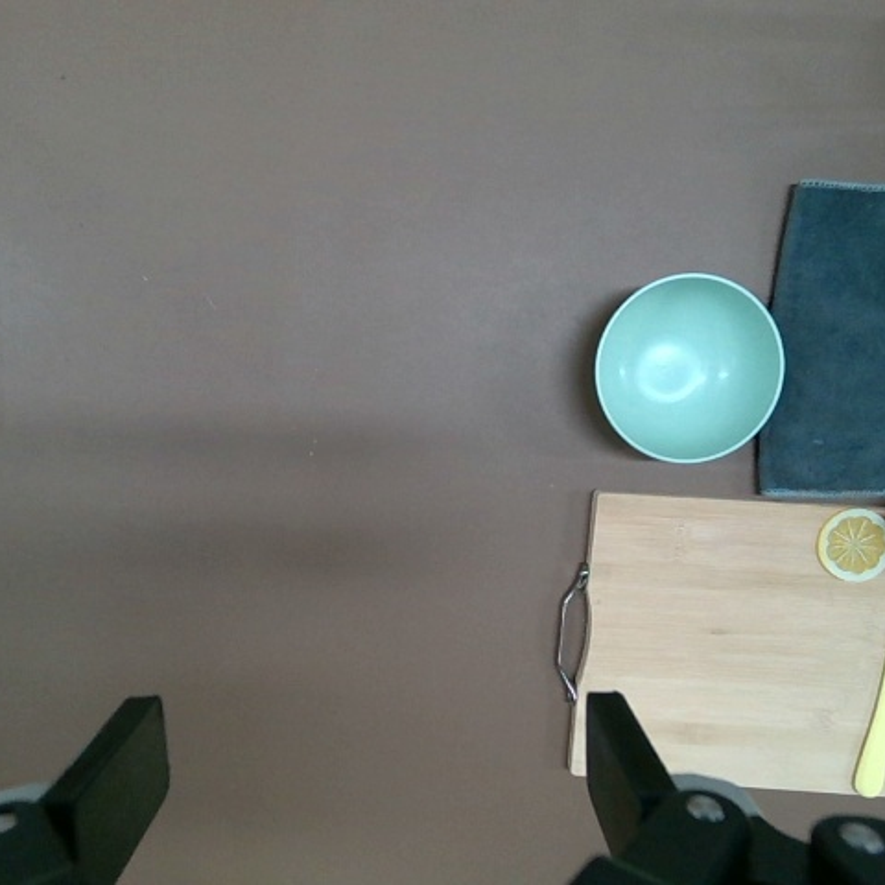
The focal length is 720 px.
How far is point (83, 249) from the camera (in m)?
0.550
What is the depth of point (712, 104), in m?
0.528
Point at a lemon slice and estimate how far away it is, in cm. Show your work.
Pixel: (856, 542)
Edge pixels: (855, 509), (855, 581)
Apparent size = 581 - 509 = 72 px
Actual size ≈ 5.7 cm
Depth = focal length * actual size / apparent size = 720 * 5.7 / 72 = 57.0 cm
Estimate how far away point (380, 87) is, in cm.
53.1
